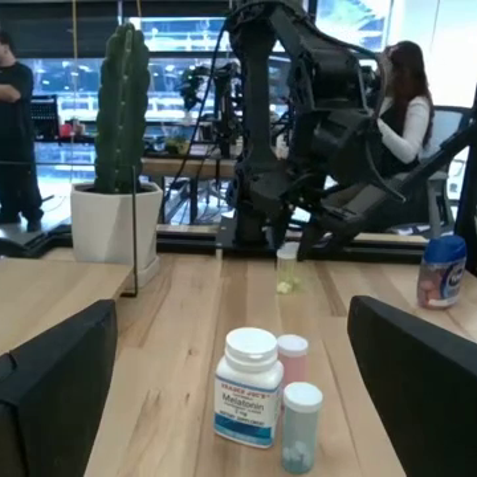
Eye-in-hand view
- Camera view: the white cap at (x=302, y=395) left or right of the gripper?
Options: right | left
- right
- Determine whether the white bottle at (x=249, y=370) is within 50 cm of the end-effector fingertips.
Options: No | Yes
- Yes
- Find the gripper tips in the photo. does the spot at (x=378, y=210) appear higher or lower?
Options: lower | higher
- higher
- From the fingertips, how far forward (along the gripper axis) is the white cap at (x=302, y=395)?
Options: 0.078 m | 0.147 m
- 0.147 m
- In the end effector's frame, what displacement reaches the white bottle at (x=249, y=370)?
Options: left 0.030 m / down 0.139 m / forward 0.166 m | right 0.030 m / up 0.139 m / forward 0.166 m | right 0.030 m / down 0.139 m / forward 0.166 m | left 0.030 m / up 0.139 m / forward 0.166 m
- right 0.030 m / down 0.139 m / forward 0.166 m
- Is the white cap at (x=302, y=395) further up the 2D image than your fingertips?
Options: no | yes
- no
